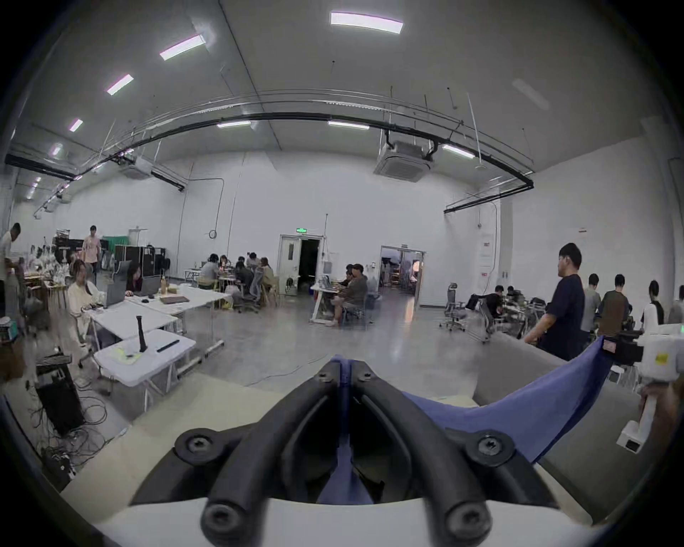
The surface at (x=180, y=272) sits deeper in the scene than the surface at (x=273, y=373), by 4.28 m.
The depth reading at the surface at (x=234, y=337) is 2.82 m.
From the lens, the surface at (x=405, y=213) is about 6.87 m away.
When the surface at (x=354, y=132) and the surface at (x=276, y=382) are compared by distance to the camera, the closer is the surface at (x=276, y=382).
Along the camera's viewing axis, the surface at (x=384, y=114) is 3.97 m out.
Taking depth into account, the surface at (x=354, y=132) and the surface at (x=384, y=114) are 1.49 m apart.
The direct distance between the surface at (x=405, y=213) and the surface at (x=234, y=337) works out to 6.51 m.
